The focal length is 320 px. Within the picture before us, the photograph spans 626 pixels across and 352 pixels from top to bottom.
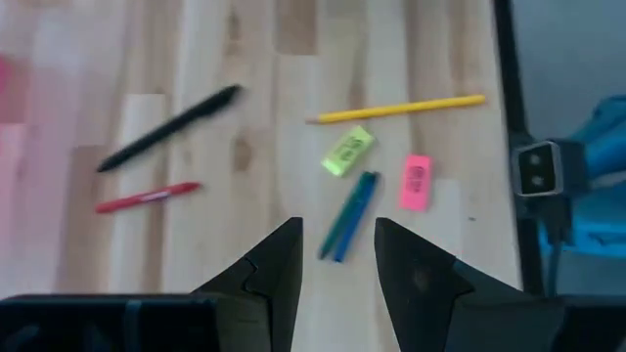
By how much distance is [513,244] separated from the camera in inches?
11.12

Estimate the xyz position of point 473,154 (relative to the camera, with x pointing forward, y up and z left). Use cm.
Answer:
(29.4, 2.3, -14.8)

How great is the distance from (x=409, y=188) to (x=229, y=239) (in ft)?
0.540

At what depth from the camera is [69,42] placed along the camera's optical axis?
293mm

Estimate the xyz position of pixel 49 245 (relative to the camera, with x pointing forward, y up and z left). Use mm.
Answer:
(263, -56, 223)

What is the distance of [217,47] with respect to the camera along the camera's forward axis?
0.982ft

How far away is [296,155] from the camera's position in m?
0.286

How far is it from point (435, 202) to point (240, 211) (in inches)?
6.86

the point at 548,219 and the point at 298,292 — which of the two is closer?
the point at 298,292

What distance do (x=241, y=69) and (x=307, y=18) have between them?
0.275ft

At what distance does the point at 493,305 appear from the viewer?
0.162 ft

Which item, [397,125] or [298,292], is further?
[397,125]

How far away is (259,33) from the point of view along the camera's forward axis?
0.303 m

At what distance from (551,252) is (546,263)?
0.042ft

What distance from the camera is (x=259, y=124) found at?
0.289m

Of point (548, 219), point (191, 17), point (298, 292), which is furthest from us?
point (191, 17)

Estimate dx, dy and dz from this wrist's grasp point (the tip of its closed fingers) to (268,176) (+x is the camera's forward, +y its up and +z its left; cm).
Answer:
(17.2, 2.1, 5.1)

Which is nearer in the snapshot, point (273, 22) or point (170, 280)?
point (170, 280)

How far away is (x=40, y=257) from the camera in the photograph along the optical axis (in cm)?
26.1

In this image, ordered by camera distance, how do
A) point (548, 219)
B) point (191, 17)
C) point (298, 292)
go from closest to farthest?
point (298, 292)
point (548, 219)
point (191, 17)

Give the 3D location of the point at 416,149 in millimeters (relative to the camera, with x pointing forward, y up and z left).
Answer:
(292, 28, -93)

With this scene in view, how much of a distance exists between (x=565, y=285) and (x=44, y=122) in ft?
1.591

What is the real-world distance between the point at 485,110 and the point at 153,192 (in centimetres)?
31.5

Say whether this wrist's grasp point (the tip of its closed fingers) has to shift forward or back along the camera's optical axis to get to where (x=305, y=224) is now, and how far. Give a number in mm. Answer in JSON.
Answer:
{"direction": "forward", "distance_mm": 167}

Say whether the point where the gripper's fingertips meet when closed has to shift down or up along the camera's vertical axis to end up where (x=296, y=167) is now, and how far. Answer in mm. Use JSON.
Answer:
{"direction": "up", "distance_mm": 29}

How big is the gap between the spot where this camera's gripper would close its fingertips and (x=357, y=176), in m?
0.179

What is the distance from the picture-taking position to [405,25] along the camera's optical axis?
311 mm
